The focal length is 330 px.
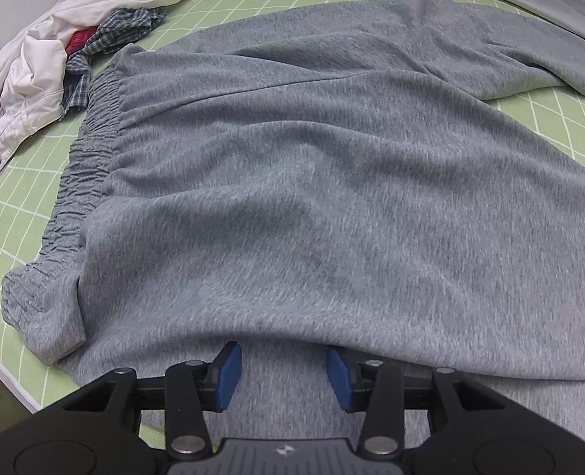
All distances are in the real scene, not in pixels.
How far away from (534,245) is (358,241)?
116mm

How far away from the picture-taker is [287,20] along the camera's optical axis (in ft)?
1.00

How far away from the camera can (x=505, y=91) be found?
0.743 ft

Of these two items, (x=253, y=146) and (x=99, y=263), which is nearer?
(x=99, y=263)

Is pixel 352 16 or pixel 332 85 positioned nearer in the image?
pixel 332 85

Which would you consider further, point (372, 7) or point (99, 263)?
point (372, 7)

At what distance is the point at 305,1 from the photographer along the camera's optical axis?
33.6cm

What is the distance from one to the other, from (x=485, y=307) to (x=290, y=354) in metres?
0.11

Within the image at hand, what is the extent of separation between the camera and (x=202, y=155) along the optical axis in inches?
8.49

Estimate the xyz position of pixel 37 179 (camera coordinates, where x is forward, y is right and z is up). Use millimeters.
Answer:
(267, -270, 72)

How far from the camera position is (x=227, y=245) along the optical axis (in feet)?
0.60

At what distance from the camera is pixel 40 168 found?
10.76 inches

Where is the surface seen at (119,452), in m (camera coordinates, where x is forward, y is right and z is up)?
(0.048, -0.035, -0.042)

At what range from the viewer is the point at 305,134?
0.687 feet

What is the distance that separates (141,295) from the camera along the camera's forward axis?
0.585ft

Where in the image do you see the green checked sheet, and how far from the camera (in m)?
(23, 200), 0.259 m

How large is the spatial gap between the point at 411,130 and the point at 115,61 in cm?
30.7

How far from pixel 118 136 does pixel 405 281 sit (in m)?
0.25
